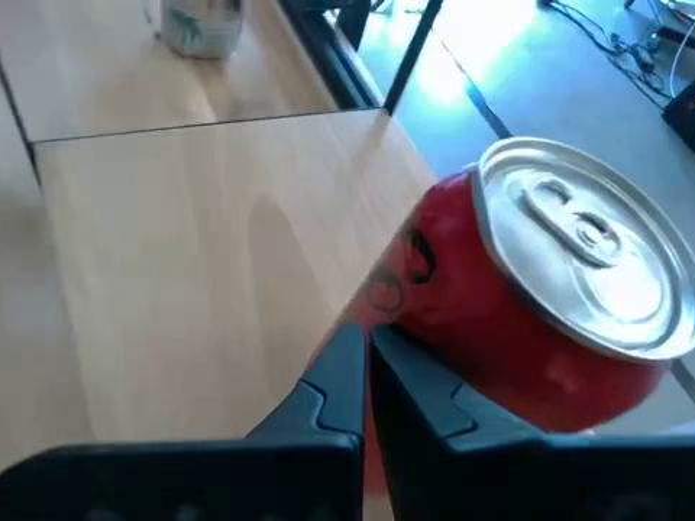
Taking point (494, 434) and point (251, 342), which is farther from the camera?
point (251, 342)

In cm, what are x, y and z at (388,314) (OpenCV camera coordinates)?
(0.9, 1.2, 10.5)

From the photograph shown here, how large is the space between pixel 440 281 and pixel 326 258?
139 millimetres

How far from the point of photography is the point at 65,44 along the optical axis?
0.310m

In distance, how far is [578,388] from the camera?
0.086 meters

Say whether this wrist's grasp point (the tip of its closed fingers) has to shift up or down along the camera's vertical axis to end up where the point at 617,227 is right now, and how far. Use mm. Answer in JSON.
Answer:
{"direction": "up", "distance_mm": 26}

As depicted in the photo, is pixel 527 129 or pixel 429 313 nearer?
pixel 429 313

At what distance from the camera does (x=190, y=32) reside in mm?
321

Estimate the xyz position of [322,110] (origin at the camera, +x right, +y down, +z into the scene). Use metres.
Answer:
(-0.019, -0.112, 0.350)

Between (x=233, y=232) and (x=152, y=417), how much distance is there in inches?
3.51

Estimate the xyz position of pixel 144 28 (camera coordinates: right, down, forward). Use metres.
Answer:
(-0.151, -0.172, 0.341)

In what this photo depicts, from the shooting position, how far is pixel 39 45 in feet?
0.993

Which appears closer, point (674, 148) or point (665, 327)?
point (665, 327)

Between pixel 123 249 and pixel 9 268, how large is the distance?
7.4 cm

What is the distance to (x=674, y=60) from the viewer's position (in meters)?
2.695

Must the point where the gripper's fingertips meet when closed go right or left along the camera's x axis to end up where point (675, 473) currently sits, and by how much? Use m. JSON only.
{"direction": "right", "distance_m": 0.018}

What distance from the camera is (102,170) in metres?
0.216

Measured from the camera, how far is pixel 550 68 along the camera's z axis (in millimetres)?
2330

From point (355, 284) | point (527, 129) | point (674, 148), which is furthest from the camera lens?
point (674, 148)

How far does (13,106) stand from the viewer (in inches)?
10.76

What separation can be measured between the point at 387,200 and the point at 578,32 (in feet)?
9.758

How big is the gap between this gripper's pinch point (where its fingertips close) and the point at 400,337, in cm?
1.5

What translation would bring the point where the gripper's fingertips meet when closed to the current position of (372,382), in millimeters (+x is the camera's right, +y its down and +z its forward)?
(-2, 4, -22)

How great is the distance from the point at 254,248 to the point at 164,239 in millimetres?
40

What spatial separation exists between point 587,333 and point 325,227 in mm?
168

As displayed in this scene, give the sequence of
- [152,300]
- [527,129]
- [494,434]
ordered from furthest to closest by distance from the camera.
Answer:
[527,129], [152,300], [494,434]

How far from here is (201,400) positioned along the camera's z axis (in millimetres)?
175
